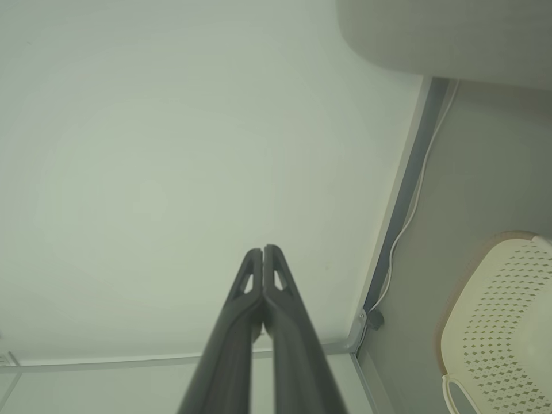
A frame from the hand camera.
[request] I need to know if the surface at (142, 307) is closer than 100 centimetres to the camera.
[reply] yes
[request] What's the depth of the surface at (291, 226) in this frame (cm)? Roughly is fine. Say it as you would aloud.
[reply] eighty-one centimetres
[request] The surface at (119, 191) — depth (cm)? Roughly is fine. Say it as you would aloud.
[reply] sixty-nine centimetres
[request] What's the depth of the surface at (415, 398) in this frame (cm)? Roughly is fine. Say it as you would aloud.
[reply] seventy-seven centimetres
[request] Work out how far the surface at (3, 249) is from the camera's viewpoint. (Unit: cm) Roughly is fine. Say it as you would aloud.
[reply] sixty-nine centimetres
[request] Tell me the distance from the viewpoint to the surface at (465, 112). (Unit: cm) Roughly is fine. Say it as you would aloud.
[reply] sixty-five centimetres
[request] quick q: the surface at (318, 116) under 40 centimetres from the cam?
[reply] no
